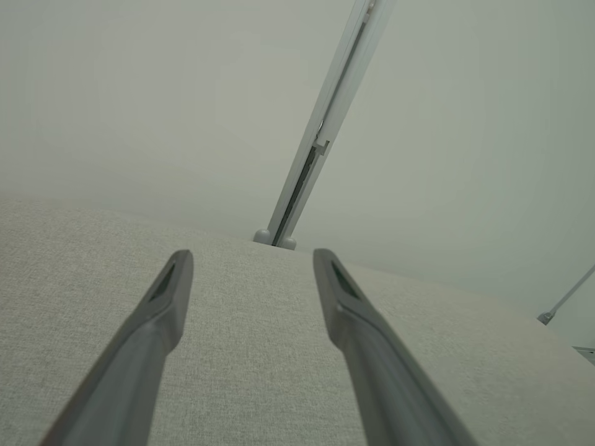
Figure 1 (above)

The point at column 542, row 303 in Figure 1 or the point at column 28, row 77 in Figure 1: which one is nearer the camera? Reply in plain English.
the point at column 28, row 77 in Figure 1
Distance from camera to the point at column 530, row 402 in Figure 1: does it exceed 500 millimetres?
No
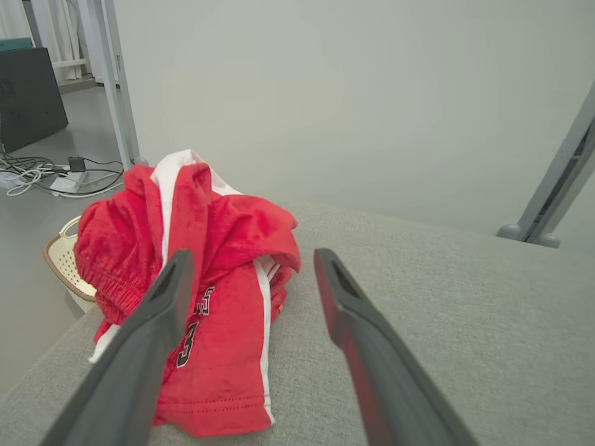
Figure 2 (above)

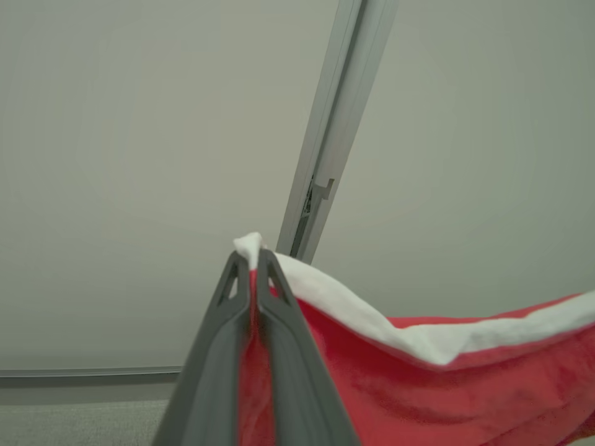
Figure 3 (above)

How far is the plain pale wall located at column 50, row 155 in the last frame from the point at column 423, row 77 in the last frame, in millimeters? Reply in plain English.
I get 468 millimetres.
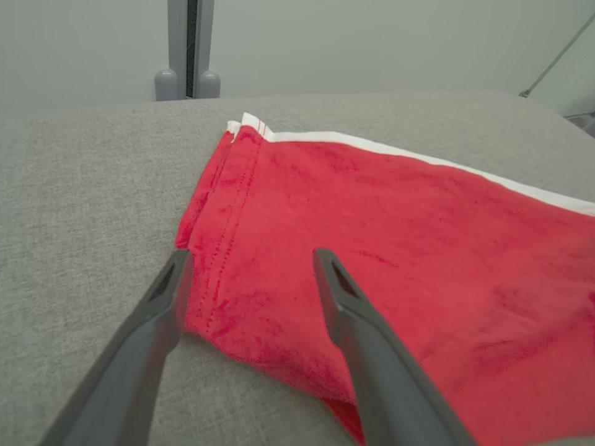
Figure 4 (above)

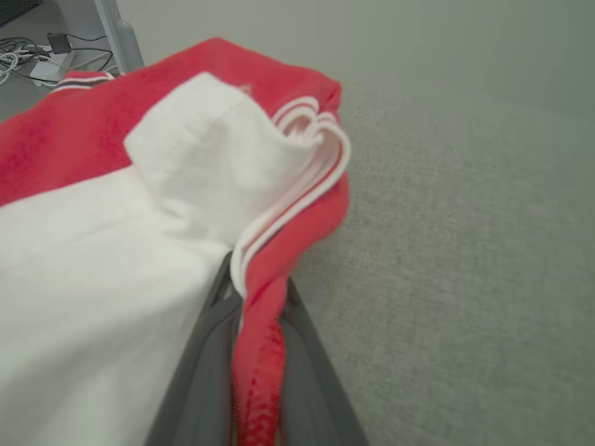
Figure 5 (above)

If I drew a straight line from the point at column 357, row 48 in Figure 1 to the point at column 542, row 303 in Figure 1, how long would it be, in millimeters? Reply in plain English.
Just about 1109 millimetres.
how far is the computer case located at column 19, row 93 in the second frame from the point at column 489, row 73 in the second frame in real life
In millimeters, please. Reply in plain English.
Best guess: 2047 millimetres.
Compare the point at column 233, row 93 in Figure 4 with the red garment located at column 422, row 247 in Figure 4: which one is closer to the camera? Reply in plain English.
The red garment located at column 422, row 247 in Figure 4 sits closer.
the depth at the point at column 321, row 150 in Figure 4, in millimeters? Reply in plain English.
It's about 203 millimetres away.
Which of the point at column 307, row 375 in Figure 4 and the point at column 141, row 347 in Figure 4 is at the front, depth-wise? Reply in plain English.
The point at column 141, row 347 in Figure 4, I think.
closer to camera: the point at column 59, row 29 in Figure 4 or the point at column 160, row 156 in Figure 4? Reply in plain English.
The closer one is the point at column 160, row 156 in Figure 4.
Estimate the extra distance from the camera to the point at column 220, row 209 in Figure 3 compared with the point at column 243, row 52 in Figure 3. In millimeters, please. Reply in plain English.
74 millimetres.
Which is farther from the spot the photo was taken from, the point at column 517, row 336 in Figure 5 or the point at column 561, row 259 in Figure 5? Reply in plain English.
The point at column 561, row 259 in Figure 5 sits farther back.
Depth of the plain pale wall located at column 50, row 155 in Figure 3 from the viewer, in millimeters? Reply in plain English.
It's 316 millimetres away.
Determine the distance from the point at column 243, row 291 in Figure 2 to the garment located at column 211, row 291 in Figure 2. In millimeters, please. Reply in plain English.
Just about 23 millimetres.
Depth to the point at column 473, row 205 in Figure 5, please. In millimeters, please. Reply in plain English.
Somewhere near 147 millimetres.
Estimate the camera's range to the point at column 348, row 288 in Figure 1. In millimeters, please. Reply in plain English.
89 millimetres.
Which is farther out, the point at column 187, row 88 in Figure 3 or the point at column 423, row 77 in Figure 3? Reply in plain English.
The point at column 423, row 77 in Figure 3 is further.
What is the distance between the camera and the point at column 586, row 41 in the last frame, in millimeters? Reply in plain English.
Roughly 428 millimetres.
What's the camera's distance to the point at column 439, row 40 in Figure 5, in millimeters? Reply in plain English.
Somewhere near 482 millimetres.
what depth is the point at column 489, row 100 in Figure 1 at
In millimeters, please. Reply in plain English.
753 millimetres.
